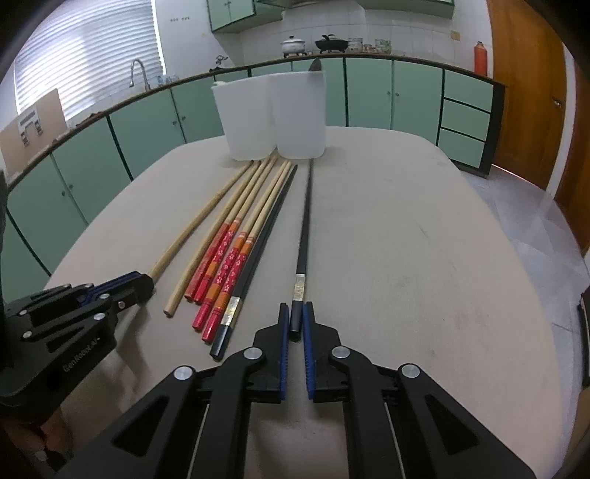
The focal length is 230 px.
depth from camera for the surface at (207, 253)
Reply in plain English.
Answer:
Depth: 17 centimetres.
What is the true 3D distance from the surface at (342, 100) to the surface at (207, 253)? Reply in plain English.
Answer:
Straight line: 183 centimetres.
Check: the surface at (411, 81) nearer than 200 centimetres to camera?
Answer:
yes
